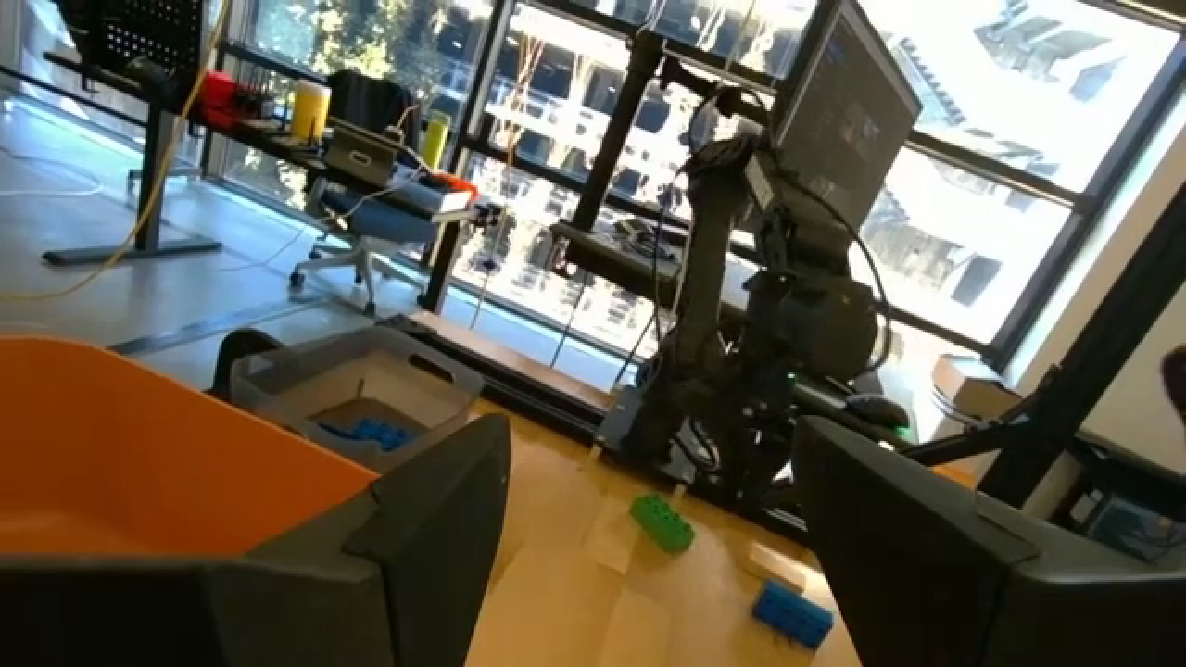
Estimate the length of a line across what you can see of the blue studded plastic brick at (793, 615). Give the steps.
Real span ~ 6.5 cm
Edge pixels: (759, 597), (826, 633)
Span in pixels = sqrt((826 - 759)**2 + (633 - 597)**2) = 76 px
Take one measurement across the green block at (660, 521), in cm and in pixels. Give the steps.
Real span ~ 7.1 cm
Edge pixels: (637, 498), (687, 548)
Span in pixels = sqrt((687 - 637)**2 + (548 - 498)**2) = 71 px
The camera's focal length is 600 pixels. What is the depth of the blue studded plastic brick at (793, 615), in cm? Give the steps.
Distance from the camera = focal length * real span / span in pixels = 600 * 6.5 / 76 = 51.3 cm
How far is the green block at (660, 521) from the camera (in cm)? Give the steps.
Distance from the camera = focal length * real span / span in pixels = 600 * 7.1 / 71 = 60.0 cm
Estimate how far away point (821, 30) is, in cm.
84.5
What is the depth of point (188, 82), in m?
2.007
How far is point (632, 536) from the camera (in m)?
0.595
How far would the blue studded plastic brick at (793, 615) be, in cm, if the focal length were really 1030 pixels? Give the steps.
Distance from the camera = focal length * real span / span in pixels = 1030 * 6.5 / 76 = 88.1 cm
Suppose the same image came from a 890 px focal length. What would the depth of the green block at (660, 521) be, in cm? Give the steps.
Distance from the camera = focal length * real span / span in pixels = 890 * 7.1 / 71 = 89.0 cm
